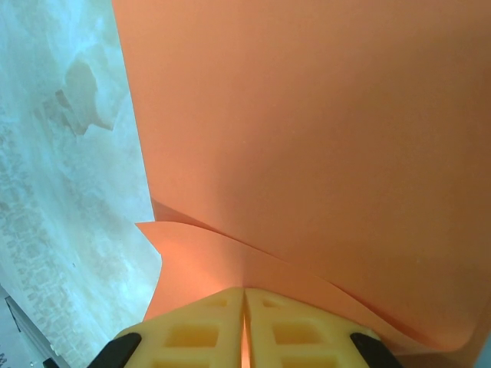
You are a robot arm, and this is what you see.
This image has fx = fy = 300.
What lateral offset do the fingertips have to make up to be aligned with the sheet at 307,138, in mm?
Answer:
12 mm to the right
